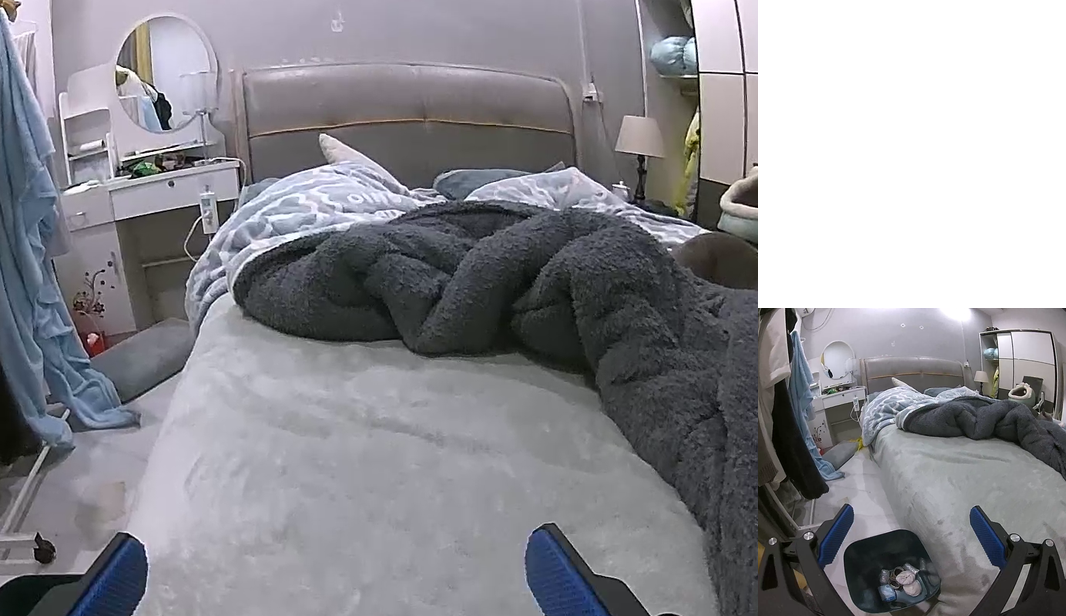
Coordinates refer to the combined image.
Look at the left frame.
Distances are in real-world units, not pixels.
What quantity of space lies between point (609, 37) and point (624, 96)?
351 mm

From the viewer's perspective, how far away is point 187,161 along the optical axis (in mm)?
1755

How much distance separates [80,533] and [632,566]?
102.9cm

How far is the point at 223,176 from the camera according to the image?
163.6 centimetres

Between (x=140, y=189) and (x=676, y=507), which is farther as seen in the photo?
(x=140, y=189)

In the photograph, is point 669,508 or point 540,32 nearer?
point 669,508

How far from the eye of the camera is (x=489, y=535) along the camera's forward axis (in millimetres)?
263

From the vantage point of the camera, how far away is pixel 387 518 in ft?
0.925

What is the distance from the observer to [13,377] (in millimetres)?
953

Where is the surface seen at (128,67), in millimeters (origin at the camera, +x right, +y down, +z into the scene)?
(-1026, -1099, 1654)

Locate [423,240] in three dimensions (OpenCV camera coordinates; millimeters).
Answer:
(56, -83, 578)

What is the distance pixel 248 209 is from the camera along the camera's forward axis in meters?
1.195

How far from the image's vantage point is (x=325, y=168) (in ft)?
4.693

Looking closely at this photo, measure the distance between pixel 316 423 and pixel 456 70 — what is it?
1.980 meters

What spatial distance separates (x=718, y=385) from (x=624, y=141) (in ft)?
7.683

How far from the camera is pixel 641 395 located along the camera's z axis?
34.7 centimetres

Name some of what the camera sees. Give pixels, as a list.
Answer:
- grey cat [752, 269]

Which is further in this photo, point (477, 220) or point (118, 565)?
point (477, 220)
